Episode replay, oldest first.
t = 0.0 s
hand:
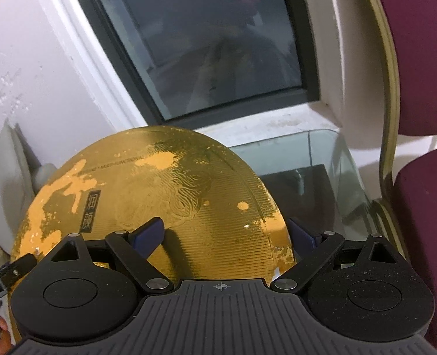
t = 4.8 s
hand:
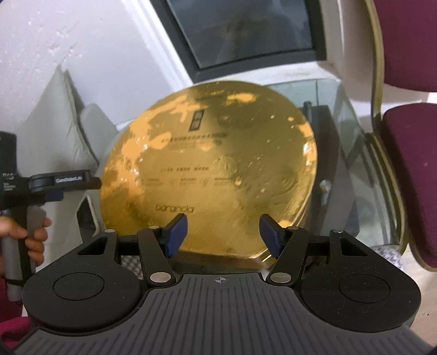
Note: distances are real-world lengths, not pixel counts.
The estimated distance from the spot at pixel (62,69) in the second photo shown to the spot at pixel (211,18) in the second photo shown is 597 millimetres.
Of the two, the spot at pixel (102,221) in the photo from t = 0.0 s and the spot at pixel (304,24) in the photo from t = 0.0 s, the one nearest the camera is the spot at pixel (102,221) in the photo from t = 0.0 s.
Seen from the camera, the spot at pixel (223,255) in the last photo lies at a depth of 209 millimetres.
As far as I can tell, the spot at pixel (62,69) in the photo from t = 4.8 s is 528 millimetres from the camera.
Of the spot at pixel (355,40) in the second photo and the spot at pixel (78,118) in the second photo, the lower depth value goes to the spot at pixel (355,40) in the second photo.
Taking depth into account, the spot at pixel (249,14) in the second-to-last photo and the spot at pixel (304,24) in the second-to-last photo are 128 millimetres apart.
